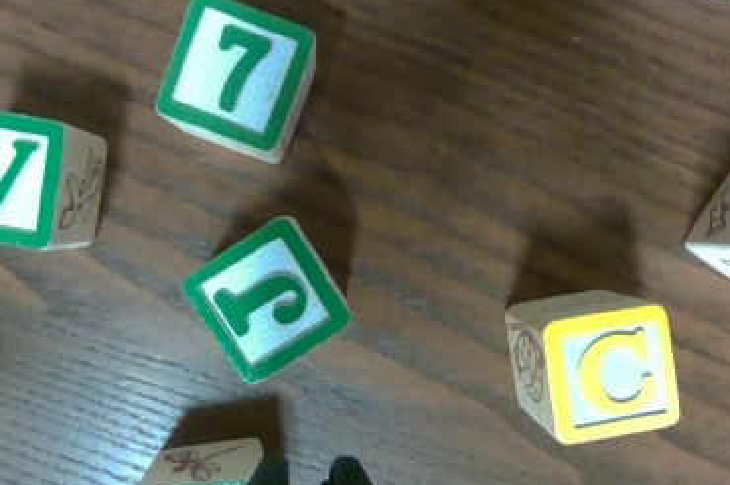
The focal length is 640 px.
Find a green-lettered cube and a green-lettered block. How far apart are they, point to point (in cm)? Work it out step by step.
Green-lettered cube: at (241, 68), depth ≈ 14.6 cm
Green-lettered block: at (267, 296), depth ≈ 15.0 cm
Gap in the image plane ≈ 5.3 cm
Depth gap = 15.0 − 14.6 = 0.4 cm
Distance = √(gap in the image plane² + depth gap²) = √(5.3² + 0.4²) = 5.3 cm
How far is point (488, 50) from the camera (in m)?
0.17
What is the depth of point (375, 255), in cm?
17.9
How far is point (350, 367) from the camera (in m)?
0.18
